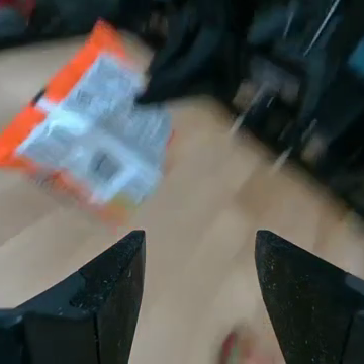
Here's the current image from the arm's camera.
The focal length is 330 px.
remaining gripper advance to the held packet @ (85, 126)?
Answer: About 13.5 centimeters
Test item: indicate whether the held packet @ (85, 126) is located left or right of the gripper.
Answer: Left
